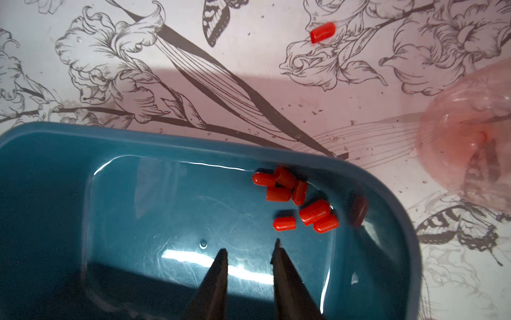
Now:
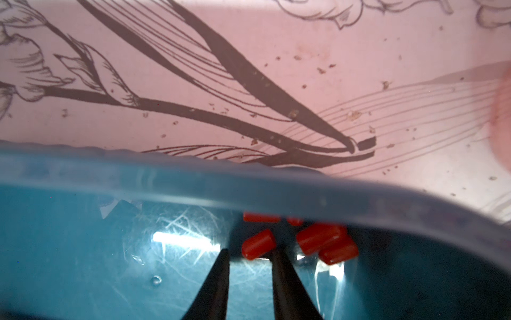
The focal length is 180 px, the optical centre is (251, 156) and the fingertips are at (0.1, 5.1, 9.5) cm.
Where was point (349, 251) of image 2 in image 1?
[332, 223]
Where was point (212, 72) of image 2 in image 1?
[250, 111]
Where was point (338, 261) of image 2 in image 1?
[326, 229]
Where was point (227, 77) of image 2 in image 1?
[259, 114]
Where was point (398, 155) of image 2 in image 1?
[363, 164]
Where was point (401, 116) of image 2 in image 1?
[362, 141]
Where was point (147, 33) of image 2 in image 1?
[215, 89]
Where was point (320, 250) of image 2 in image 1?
[314, 222]
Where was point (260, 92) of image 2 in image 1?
[278, 123]
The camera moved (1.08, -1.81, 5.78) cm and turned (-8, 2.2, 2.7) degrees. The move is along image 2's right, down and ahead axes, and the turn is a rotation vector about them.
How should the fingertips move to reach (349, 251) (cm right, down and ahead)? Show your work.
In image 1: (332, 223)
Lens distortion: small
Without the rotation = (332, 223) rotated by (8, -2.2, -2.7) degrees = (323, 191)
Disparity in y = 191 - 251 = -60 px
Pixels from centre = 191 - 156 = 35 px
Depth = (focal length × move down - pixels from centre × move ahead) / disparity = (180 × (-1.81) - 35 × 5.78) / (-60) = (-325.8 - 202.3) / (-60) = -528.1 / (-60) = 8.8 cm
Right of the camera ≈ 4.8 cm
Down from the camera ≈ 4.3 cm
From the fingertips = (right, down, depth) - fingertips = (4.8, 4.3, 8.8) - (0.1, 5.1, 9.5) = (4.7, -0.8, -0.7) cm
Between the fingers? maybe
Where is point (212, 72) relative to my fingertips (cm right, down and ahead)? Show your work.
In image 1: (250, 111)
Lens distortion: small
Without the rotation = (250, 111) rotated by (8, -2.2, -2.7) degrees = (240, 83)
Disparity in x = 240 - 212 = 28 px
Pixels from centre = 240 - 251 = -11 px
Depth = (focal length × move right - pixels from centre × move ahead) / disparity = (180 × 1.08 - (-11) × 5.78) / 28 = (194.4 - (-63.58)) / 28 = 257.98 / 28 = 9.2 cm
Right of the camera ≈ -2.0 cm
Down from the camera ≈ -4.0 cm
From the fingertips = (right, down, depth) - fingertips = (-2.0, -4.0, 9.2) - (0.1, 5.1, 9.5) = (-2.1, -9.1, -0.3) cm
Between the fingers? no
